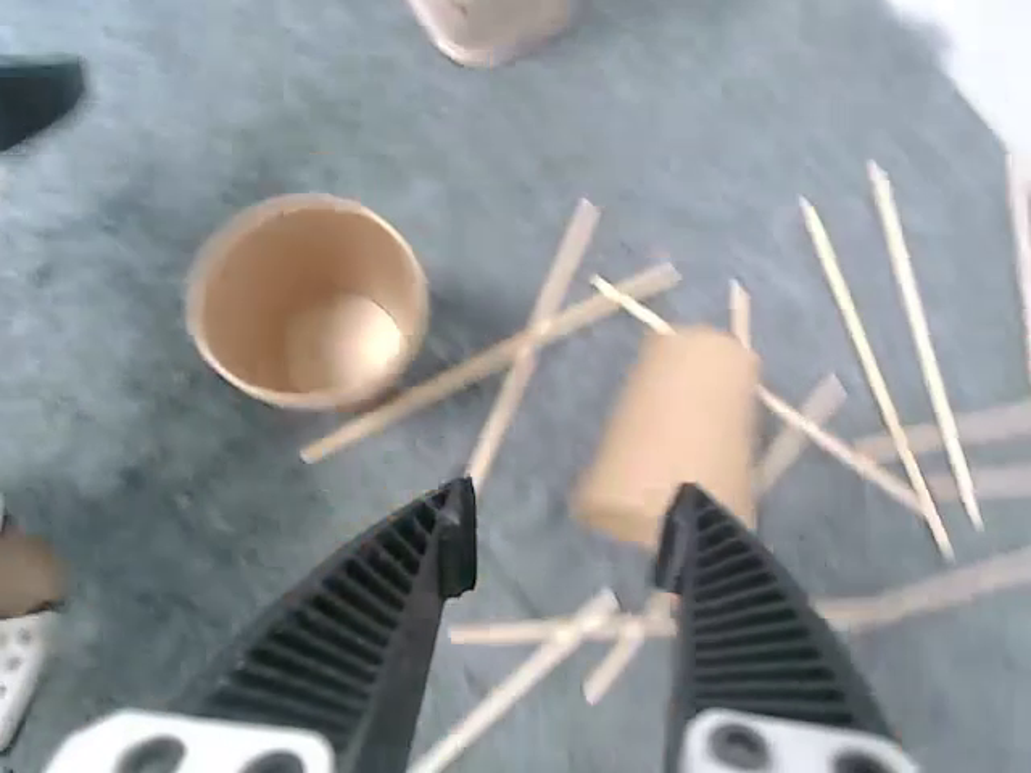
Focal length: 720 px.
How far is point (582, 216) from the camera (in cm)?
37.0
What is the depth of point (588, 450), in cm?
34.5
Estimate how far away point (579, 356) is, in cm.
35.4
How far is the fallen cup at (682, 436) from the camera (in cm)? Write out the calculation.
True size ≈ 6.4 cm
Opposite edges: (603, 435), (754, 438)
Size in the image = √((754 - 603)² + (438 - 435)²) = 151 px
Distance from the camera = focal length × true size / size in the image = 720 × 6.4 / 151 = 30.5 cm
